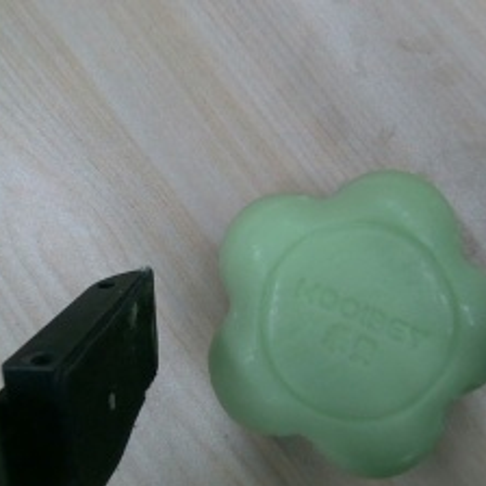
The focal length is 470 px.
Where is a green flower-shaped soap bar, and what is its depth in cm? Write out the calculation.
Pixel: (361, 320)
Endpoints: (304, 437), (417, 176)
Size in pixels = √((417 − 304)² + (437 − 176)²) = 284 px
Physical size ≈ 5.9 cm
Depth = focal length × physical size ÷ size in pixels = 470 × 5.9 ÷ 284 = 9.8 cm
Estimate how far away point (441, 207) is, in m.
0.099
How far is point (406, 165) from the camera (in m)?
0.132
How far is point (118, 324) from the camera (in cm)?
7.7
